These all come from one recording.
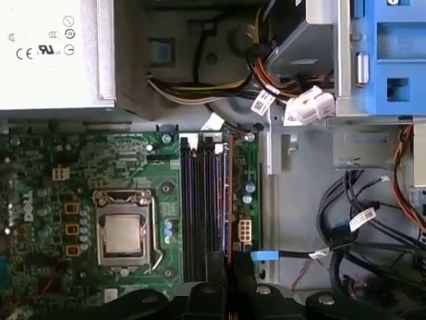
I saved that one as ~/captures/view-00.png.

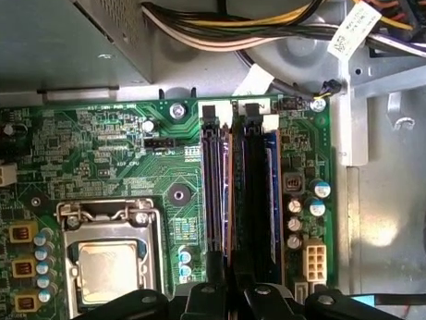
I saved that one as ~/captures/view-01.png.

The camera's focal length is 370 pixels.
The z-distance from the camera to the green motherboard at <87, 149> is 7.3 inches.
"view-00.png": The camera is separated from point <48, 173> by 12.3 inches.
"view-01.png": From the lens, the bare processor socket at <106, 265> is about 7.4 inches away.
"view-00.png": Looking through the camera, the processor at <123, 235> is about 12.4 inches away.
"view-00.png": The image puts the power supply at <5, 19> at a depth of 6.6 inches.
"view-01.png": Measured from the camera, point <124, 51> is 4.7 inches away.
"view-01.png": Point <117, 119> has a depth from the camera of 7.3 inches.
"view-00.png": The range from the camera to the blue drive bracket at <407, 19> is 6.5 inches.
